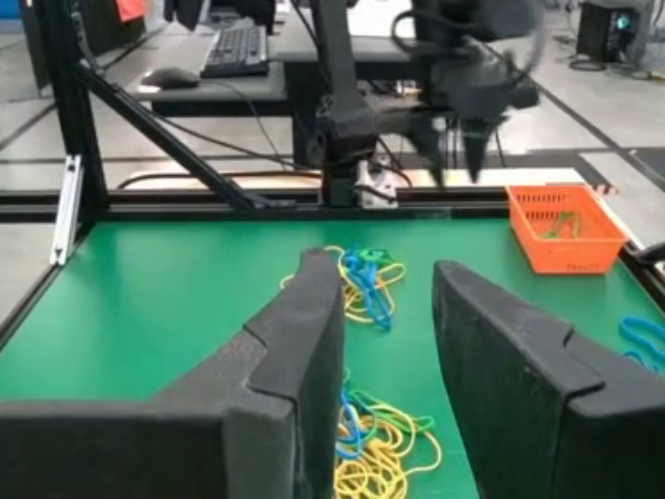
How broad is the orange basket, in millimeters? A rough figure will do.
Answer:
My estimate is 128 mm.
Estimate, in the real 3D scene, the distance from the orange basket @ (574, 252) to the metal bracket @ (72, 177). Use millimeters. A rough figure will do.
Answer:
I get 651 mm.
